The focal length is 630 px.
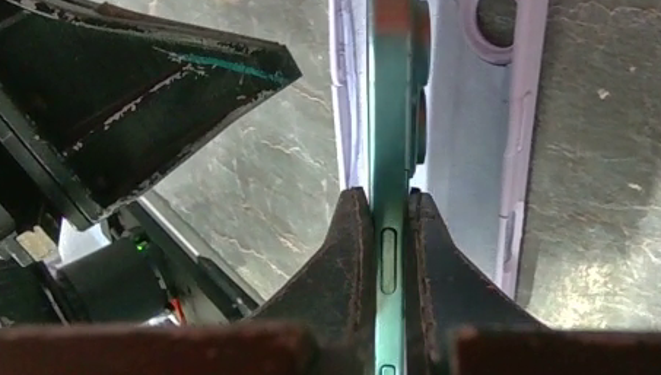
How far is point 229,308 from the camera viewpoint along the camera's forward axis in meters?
0.420

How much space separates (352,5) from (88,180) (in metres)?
0.100

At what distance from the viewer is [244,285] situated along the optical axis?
39.9 cm

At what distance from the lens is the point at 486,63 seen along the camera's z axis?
0.173m

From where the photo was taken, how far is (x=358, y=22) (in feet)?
0.689

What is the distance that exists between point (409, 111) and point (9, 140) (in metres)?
0.126

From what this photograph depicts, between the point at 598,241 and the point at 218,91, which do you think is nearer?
the point at 598,241

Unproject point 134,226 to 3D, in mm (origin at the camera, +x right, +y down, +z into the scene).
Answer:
(-142, 28, 488)

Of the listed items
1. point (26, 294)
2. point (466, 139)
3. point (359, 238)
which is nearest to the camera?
point (359, 238)

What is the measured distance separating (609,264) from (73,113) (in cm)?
16.5

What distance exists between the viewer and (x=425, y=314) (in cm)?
8.0

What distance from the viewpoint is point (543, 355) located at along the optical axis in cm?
3.3

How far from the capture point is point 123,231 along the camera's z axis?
513 mm

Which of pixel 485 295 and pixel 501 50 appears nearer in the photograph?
pixel 485 295

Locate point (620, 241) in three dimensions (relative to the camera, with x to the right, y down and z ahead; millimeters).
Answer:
(81, 15, 168)

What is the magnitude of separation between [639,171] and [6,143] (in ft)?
0.560

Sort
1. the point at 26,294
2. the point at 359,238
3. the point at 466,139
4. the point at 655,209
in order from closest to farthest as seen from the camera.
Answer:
the point at 359,238
the point at 655,209
the point at 466,139
the point at 26,294

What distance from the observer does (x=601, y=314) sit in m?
0.186

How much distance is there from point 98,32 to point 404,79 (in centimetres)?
12.5

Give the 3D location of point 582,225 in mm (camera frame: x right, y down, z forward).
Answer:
(73, 11, 176)

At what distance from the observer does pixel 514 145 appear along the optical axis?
18.2 cm

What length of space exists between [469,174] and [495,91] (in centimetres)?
3.6

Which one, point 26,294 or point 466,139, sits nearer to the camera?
point 466,139
